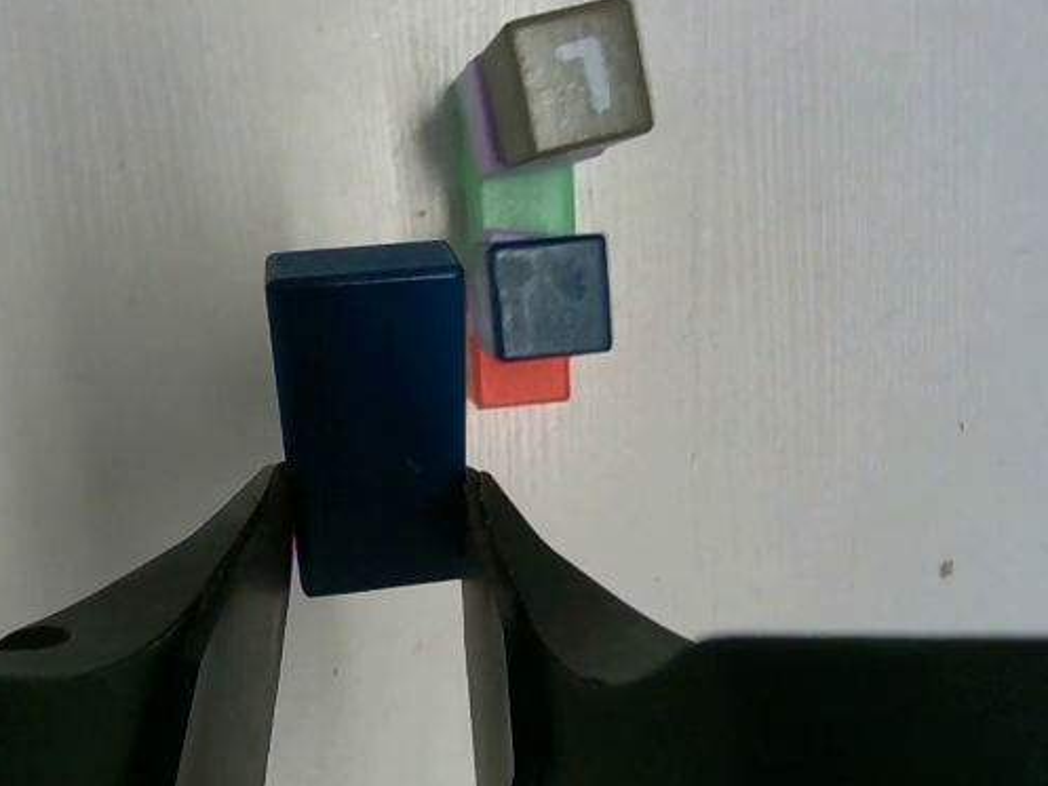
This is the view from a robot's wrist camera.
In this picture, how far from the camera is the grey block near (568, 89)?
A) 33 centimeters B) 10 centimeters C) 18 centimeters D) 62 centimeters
C) 18 centimeters
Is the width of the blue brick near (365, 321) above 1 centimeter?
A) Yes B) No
A) Yes
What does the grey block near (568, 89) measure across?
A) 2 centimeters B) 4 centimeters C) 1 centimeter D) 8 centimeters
B) 4 centimeters
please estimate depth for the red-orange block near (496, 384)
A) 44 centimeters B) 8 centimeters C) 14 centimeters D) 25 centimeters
D) 25 centimeters
